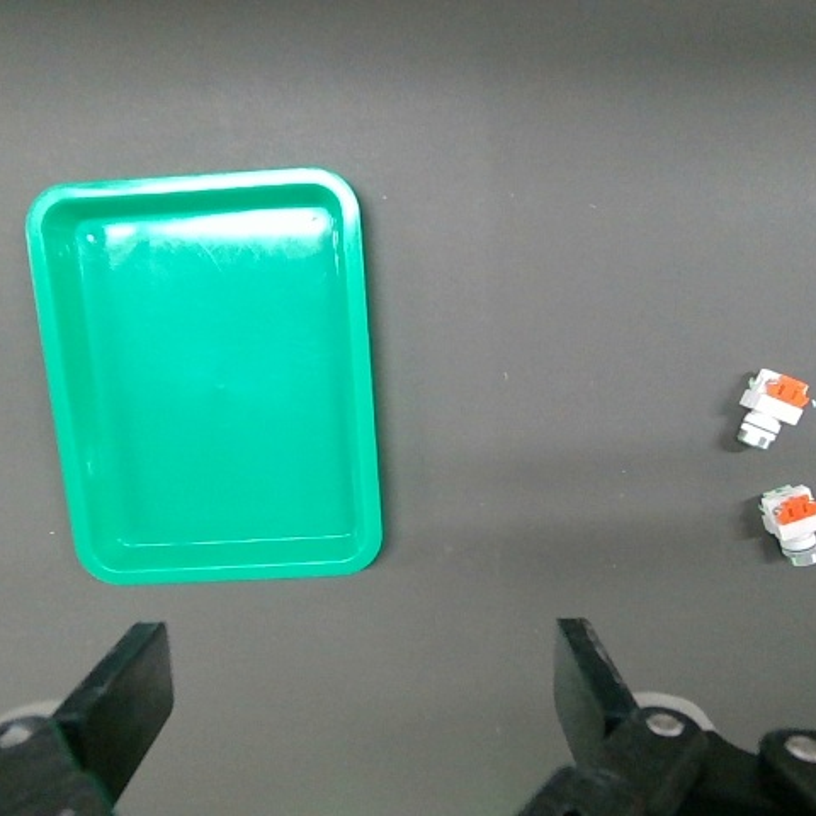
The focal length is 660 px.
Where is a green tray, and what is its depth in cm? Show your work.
Position in the image: (203, 298)
Endpoints: (190, 177), (219, 579)
Size in the image = sqrt((219 - 190)**2 + (579 - 177)**2) = 403 px
Real size ~ 33.2 cm
Distance from the camera = focal length * real size / size in the image = 660 * 33.2 / 403 = 54.4 cm
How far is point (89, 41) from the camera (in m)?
0.517
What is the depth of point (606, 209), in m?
0.532
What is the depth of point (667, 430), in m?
0.563
